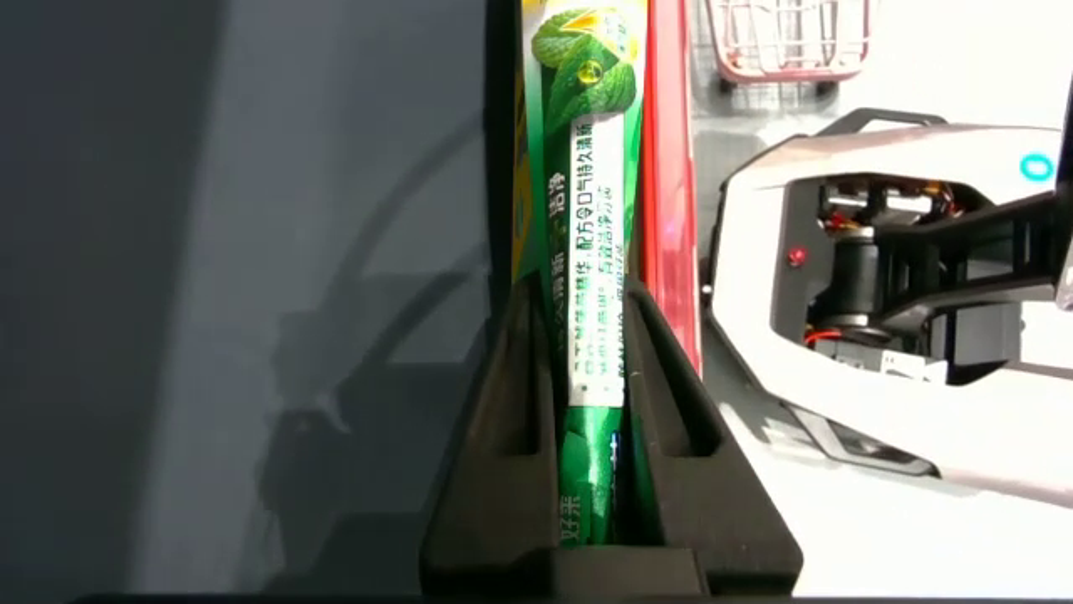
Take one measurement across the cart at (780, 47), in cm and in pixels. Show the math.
Actual size ≈ 26.9 cm
Opposite edges: (715, 47), (867, 47)
Size in pixels = 867 − 715 = 152 px
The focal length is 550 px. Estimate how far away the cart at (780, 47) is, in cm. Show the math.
Depth = focal length × actual size ÷ size in pixels = 550 × 26.9 ÷ 152 = 97.3 cm
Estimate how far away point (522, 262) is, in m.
0.123
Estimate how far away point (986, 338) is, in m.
0.815
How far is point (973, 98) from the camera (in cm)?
102.4
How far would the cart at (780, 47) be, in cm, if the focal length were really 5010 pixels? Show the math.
Depth = focal length × actual size ÷ size in pixels = 5010 × 26.9 ÷ 152 = 886.6 cm
